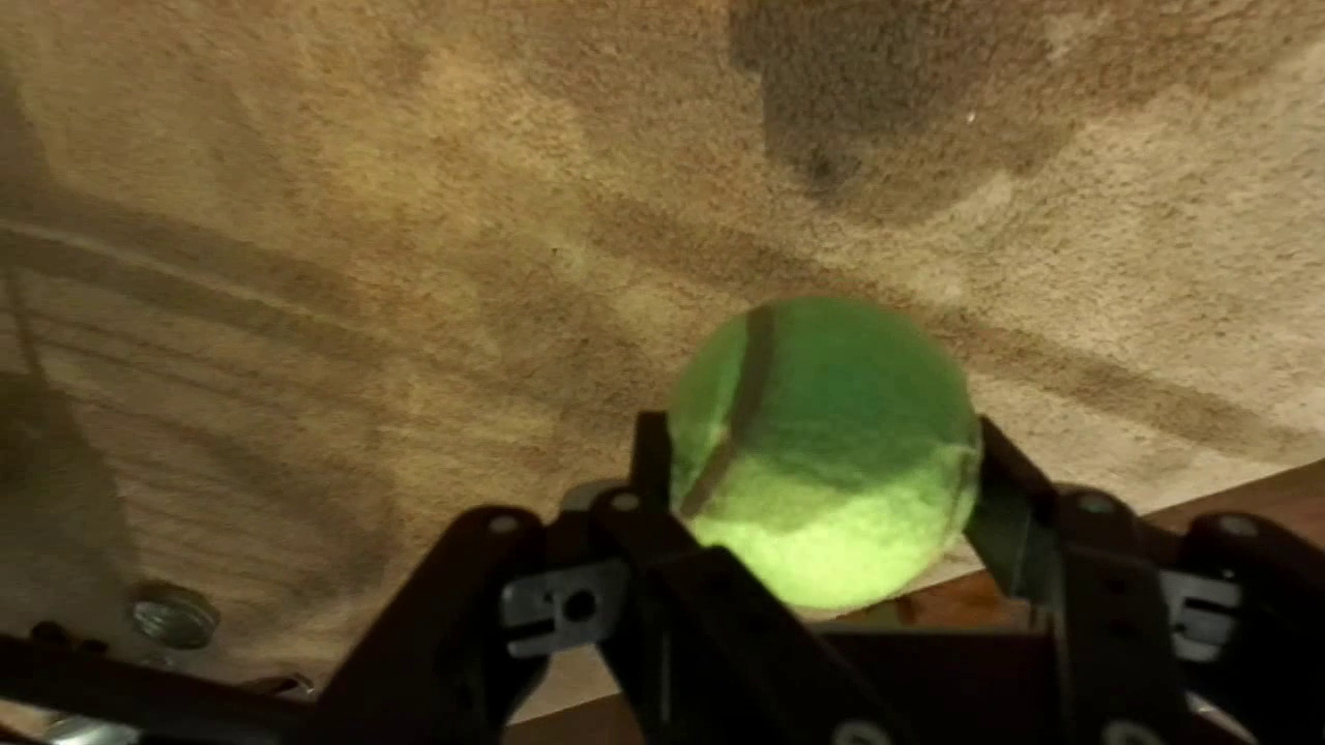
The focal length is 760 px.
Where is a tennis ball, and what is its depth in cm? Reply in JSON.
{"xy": [837, 387], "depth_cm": 13.0}
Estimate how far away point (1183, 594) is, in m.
0.113
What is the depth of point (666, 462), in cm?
13.9
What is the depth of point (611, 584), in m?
0.115
